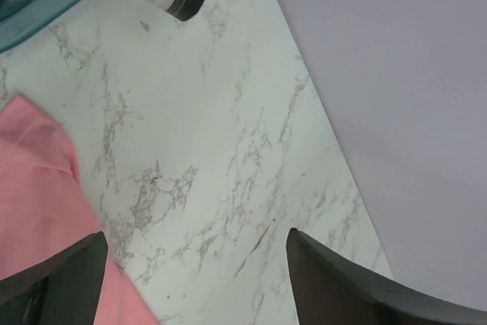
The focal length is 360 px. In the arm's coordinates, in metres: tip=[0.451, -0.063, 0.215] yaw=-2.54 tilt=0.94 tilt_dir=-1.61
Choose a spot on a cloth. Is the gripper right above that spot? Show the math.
Cloth: pixel (22, 209)
Where the gripper would land: (46, 186)
Error right in the picture ~ -0.019 m
Error up in the picture ~ -0.017 m
Picture right, in the arm's axes = (cos(yaw), sin(yaw)) = (cos(-2.54), sin(-2.54)) = (-0.824, -0.566)
Picture up, in the arm's axes = (-sin(yaw), cos(yaw)) = (0.566, -0.824)
Move = error right * picture right + error up * picture up = -0.019 * (-0.824, -0.566) + (-0.017) * (0.566, -0.824) = (0.006, 0.025) m
Target = tip + move = (0.451, -0.063) + (0.006, 0.025) = (0.457, -0.038) m
Distance to move = sqrt(0.006**2 + 0.025**2) = 0.026 m
Lined up (within 0.02 m)? 0.026 >= 0.02, so no
